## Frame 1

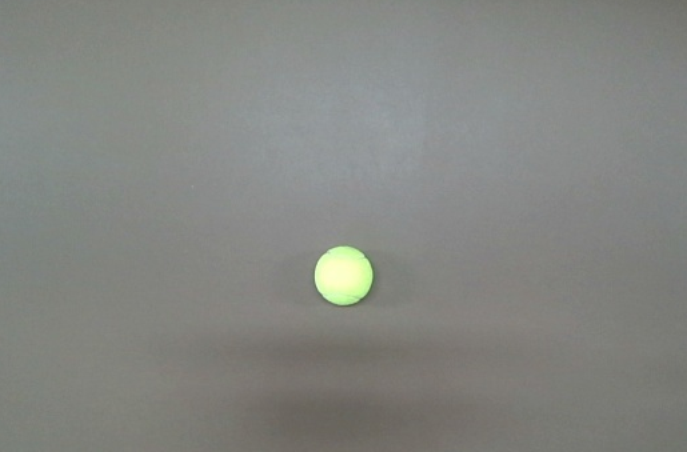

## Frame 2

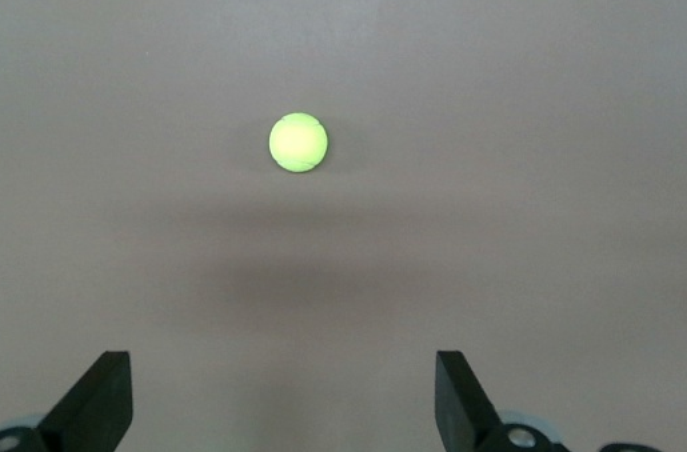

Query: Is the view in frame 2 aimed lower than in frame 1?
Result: yes
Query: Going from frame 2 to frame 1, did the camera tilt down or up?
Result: up
